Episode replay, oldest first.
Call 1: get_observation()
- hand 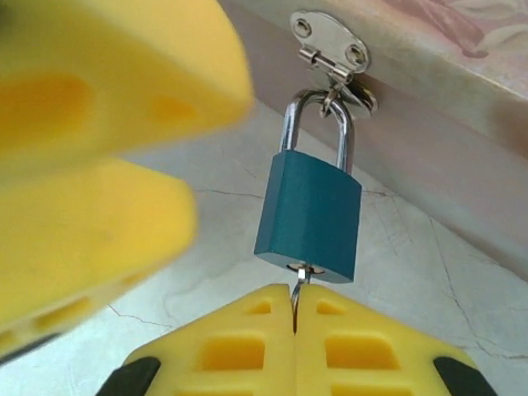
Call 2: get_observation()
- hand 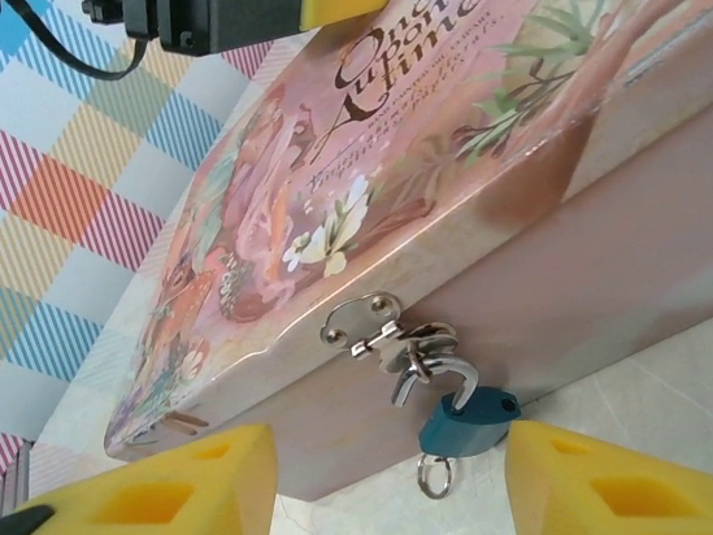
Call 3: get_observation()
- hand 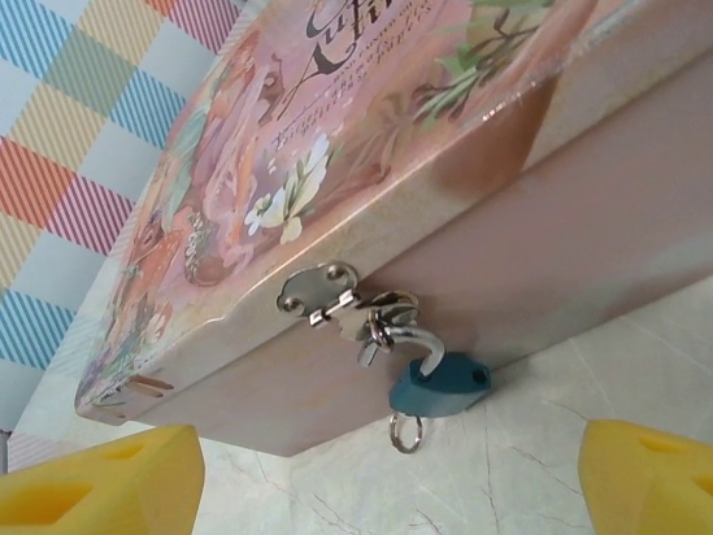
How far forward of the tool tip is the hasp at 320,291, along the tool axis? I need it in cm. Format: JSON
{"result_cm": 4.0}
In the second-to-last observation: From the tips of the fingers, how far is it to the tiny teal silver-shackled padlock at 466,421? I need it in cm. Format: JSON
{"result_cm": 5.8}
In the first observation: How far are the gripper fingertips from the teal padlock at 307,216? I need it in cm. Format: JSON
{"result_cm": 2.1}
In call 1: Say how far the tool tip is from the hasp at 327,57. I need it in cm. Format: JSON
{"result_cm": 5.8}
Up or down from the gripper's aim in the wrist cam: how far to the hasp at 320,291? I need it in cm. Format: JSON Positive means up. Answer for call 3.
{"up_cm": 1.0}
